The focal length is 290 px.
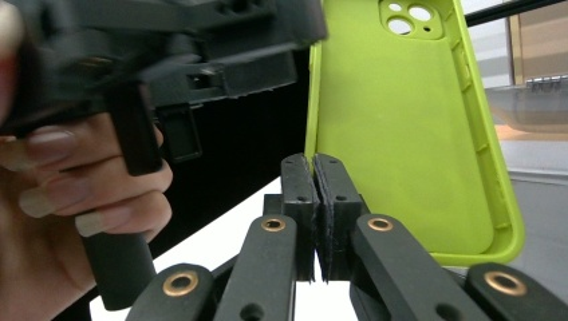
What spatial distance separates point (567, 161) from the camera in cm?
30.4

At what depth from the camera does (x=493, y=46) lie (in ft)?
3.866

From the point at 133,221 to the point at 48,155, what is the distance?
1.68 inches

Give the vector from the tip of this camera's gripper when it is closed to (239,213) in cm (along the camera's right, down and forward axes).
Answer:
(-8.1, 8.0, 36.1)

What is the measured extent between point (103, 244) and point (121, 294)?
0.025 m

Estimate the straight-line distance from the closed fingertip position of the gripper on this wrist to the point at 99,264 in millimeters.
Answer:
101

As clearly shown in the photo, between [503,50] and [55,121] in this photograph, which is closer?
[55,121]

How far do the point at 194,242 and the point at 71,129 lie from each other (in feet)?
1.180

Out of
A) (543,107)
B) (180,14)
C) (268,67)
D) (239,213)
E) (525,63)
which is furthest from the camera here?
(525,63)

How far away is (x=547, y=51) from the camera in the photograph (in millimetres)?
1095

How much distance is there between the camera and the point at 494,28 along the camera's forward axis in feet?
3.757

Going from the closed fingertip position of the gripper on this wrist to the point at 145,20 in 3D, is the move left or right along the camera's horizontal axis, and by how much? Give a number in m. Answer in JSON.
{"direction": "left", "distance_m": 0.045}

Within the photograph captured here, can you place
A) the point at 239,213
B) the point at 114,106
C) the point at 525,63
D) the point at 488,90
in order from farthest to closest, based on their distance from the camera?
the point at 525,63
the point at 239,213
the point at 488,90
the point at 114,106

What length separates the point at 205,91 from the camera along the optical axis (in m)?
0.157

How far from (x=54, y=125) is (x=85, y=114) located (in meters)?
0.011

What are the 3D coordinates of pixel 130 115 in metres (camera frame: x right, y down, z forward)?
(-0.056, -0.016, 0.105)

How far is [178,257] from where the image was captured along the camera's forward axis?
1.368 ft

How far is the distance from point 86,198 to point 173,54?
3.02 inches

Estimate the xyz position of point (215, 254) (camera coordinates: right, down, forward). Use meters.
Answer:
(-0.092, 0.127, 0.390)

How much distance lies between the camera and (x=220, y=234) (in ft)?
1.423

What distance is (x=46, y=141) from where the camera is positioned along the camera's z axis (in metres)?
0.107

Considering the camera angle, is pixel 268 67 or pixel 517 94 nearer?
pixel 268 67

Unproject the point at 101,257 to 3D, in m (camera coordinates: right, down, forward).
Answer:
(-0.082, 0.044, 0.129)

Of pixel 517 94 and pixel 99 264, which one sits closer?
pixel 99 264

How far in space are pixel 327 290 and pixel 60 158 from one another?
235 millimetres

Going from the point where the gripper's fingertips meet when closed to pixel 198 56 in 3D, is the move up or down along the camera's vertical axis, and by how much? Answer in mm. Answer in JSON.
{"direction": "up", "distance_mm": 39}

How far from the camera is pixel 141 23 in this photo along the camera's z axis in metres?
0.076
